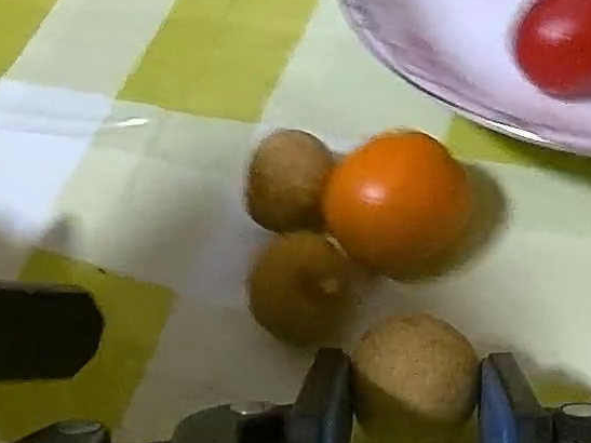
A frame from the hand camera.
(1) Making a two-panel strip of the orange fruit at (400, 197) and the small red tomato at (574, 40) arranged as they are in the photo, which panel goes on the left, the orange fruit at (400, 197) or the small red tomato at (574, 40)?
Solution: the orange fruit
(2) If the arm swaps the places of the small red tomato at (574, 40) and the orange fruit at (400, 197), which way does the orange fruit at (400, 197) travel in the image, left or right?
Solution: right
